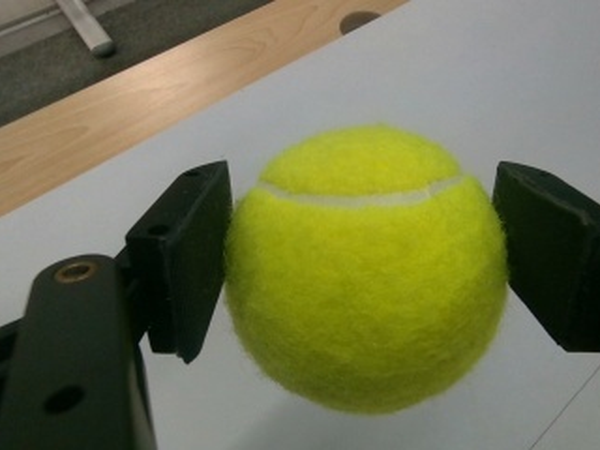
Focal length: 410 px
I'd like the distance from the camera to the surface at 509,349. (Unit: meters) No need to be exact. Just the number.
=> 0.22
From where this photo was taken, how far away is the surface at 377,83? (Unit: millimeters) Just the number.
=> 318
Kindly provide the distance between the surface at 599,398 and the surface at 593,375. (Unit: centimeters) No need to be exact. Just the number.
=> 1
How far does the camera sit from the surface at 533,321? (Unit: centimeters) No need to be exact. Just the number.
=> 23
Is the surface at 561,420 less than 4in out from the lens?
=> no
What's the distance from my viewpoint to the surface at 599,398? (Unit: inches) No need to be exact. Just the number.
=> 8
